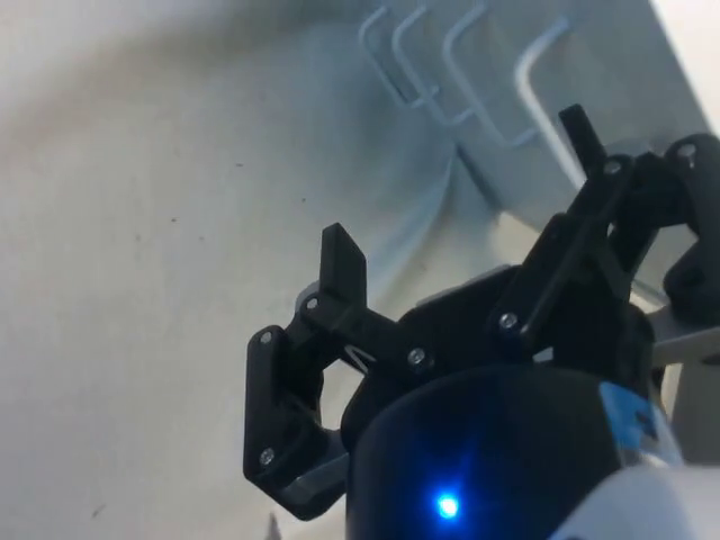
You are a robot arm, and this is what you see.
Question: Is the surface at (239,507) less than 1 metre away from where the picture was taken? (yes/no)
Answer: Yes.

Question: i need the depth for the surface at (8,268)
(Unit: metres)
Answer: 0.502 metres.

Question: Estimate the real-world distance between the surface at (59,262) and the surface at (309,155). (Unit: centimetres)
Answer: 20.2 centimetres.

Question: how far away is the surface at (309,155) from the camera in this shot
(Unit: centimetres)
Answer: 52.7 centimetres.

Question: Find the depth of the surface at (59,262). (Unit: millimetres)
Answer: 509 millimetres.

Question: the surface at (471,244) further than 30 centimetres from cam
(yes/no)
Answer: Yes.

